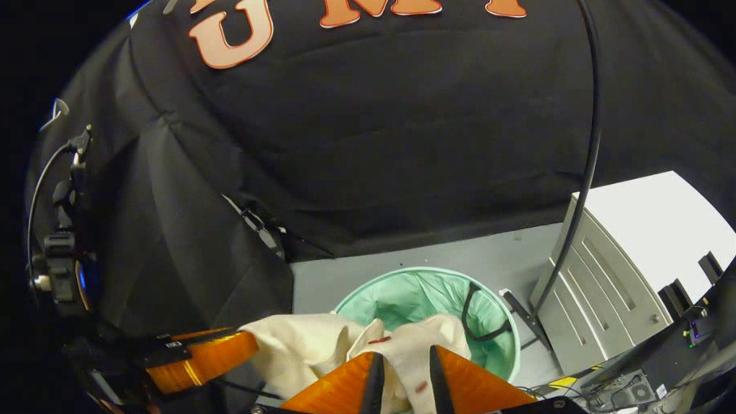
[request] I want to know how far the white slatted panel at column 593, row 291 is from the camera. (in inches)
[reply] 15.8
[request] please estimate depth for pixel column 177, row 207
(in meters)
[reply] 0.734
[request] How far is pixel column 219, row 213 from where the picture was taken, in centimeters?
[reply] 90.4
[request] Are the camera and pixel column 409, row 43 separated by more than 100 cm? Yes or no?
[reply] no
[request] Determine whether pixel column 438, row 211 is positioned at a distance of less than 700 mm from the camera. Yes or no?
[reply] no
